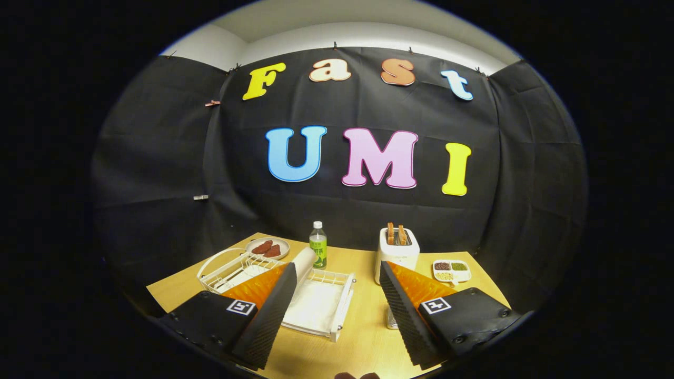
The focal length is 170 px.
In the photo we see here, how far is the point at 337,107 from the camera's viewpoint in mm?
722

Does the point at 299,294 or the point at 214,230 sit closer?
the point at 299,294

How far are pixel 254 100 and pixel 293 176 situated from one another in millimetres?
587

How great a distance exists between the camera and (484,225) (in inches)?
29.27

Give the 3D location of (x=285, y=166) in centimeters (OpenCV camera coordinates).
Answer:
(-27.4, -16.6, 78.8)

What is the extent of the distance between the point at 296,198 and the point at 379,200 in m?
0.40

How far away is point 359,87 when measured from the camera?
69.3cm

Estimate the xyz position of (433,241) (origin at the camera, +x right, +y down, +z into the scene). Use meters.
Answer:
(0.479, 0.273, 0.790)

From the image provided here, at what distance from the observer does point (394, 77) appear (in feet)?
2.19

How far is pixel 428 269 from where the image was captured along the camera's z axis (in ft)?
1.85

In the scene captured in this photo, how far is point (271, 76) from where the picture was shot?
0.71 meters

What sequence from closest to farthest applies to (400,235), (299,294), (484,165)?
(299,294) < (400,235) < (484,165)

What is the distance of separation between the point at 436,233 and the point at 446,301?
2.803 feet

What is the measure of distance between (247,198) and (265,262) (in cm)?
47.0

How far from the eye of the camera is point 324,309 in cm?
35.9

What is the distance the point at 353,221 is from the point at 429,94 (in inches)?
34.06

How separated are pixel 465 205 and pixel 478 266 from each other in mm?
383

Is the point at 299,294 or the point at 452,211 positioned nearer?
the point at 299,294

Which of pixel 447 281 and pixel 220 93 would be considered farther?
pixel 220 93

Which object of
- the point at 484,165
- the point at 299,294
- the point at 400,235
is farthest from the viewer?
the point at 484,165

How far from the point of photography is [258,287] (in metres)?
0.09

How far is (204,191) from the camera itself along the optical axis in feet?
2.54

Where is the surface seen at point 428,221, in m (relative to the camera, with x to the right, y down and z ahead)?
(0.429, 0.144, 0.776)
